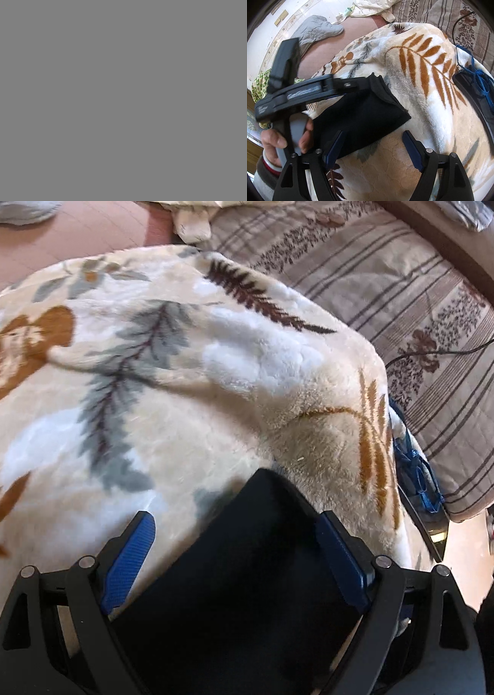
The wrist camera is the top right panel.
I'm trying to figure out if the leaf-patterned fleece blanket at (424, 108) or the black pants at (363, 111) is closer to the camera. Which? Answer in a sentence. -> The leaf-patterned fleece blanket is in front.
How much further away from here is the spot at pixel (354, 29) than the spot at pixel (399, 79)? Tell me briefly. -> About 10.4 in further away.
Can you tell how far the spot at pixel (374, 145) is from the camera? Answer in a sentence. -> It's about 4.9 in away.
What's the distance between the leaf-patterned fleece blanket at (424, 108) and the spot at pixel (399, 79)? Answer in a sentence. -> That's roughly 2.5 in.
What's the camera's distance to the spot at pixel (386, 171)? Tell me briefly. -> About 4.0 in from the camera.
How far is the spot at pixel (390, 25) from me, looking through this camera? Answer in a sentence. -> It's about 13.6 in away.
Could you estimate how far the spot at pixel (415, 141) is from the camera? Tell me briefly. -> Estimated at 3.4 in.
